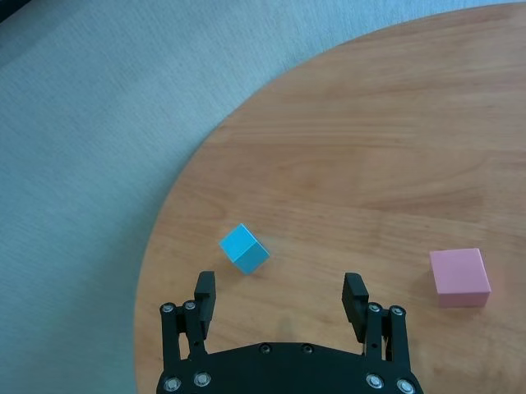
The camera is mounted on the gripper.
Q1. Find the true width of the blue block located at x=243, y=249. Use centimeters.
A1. 3.0 centimeters.

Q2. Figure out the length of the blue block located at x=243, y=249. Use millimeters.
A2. 43 millimeters.

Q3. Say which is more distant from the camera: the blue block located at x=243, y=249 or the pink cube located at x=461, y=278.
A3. The blue block.

